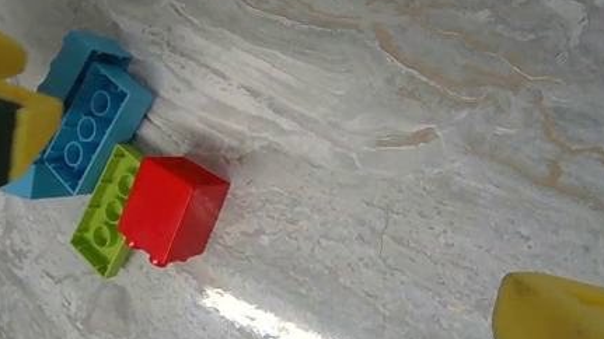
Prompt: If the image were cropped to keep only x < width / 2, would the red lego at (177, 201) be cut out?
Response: no

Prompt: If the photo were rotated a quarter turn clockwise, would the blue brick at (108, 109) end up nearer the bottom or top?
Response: top

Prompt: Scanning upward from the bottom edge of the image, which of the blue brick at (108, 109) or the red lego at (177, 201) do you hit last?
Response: the blue brick

